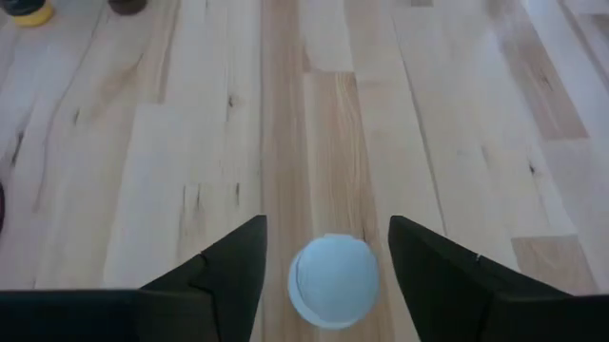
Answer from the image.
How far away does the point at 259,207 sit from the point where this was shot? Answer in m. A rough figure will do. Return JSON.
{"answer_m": 0.21}
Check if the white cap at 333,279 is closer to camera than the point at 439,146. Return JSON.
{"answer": true}
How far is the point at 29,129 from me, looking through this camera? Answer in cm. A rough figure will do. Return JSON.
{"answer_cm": 23}
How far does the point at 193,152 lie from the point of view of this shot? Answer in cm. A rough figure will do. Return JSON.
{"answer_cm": 22}
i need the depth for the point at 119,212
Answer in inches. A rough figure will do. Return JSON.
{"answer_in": 8}
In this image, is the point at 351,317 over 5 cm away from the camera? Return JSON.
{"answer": true}
